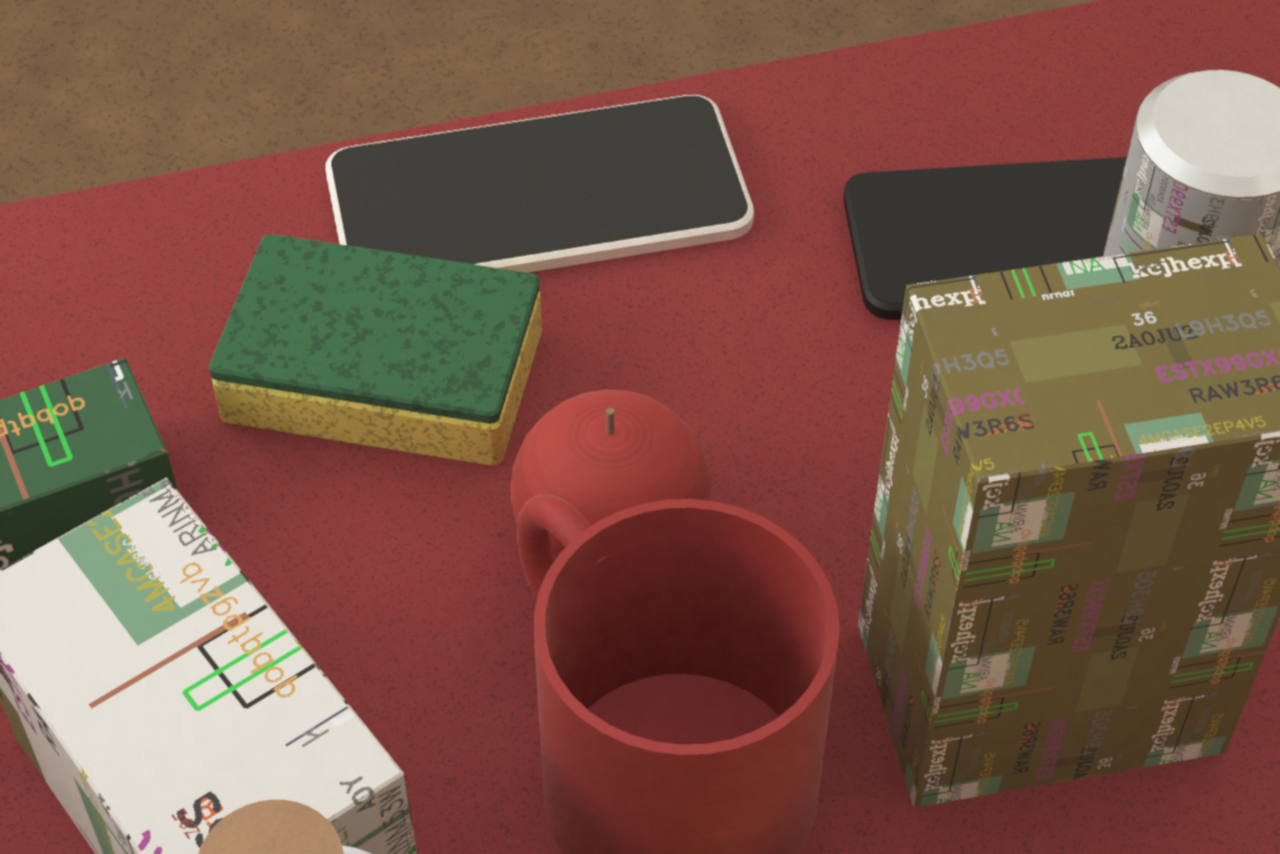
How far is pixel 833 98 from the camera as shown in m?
0.856

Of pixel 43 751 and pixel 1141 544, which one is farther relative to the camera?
pixel 43 751

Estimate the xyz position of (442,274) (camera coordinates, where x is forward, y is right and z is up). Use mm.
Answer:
(760, -67, 52)

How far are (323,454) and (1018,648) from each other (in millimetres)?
257

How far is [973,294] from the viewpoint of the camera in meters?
0.578

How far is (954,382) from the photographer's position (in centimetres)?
55.9

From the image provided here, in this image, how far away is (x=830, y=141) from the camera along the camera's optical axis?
842 millimetres

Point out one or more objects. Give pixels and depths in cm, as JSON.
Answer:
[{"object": "phone", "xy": [547, 188], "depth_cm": 81.4}, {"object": "mug", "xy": [681, 670], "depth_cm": 68.8}]

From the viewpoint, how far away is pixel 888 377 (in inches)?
30.30

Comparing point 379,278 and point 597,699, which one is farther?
point 379,278

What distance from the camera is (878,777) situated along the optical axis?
672 millimetres

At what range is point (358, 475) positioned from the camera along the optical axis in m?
0.743

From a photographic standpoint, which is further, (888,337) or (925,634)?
(888,337)

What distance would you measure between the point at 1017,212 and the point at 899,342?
0.746 ft

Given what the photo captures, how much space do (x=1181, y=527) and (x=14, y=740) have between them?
35.2 centimetres

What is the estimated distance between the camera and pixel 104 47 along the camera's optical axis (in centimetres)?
227.5

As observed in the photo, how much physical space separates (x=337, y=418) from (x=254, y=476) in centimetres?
3.4

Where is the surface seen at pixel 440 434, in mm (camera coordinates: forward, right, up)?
(735, -65, -2)
